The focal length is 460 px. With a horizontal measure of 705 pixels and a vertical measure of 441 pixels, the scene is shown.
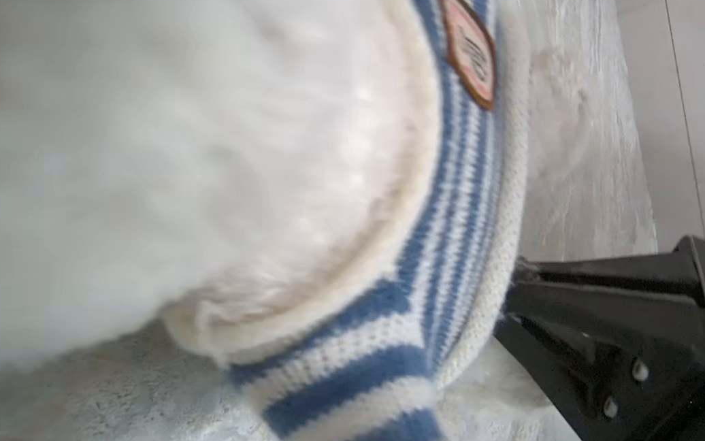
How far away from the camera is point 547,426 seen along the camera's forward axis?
31.4cm

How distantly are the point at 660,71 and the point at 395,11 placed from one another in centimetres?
65.0

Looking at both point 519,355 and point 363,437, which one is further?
point 519,355

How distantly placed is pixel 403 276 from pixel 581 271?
0.097m

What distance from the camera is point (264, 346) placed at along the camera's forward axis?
0.094 meters

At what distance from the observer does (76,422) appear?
13.4 centimetres

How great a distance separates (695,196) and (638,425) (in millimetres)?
577

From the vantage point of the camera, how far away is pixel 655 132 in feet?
1.989

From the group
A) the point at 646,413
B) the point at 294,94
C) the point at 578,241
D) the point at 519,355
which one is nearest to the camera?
the point at 294,94

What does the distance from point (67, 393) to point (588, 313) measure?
0.539 ft

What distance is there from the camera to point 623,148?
522 mm

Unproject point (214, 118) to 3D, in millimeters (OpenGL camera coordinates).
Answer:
(-18, 12, -63)

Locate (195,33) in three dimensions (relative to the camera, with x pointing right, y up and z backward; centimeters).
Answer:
(-1.9, 2.1, -5.8)

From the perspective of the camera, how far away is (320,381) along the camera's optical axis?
9.5cm

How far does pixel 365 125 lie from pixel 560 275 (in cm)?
11.4

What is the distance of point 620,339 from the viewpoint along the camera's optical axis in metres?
0.146

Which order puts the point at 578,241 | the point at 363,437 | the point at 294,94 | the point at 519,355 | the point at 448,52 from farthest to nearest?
the point at 578,241, the point at 519,355, the point at 448,52, the point at 363,437, the point at 294,94

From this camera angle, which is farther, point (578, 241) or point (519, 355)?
point (578, 241)

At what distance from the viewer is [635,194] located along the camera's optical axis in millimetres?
540

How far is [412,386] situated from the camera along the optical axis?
0.098 meters

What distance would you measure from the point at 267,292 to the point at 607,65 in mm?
559

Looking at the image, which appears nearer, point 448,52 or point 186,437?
point 448,52

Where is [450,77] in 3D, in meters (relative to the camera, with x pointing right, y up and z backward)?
(0.026, 0.035, -0.121)
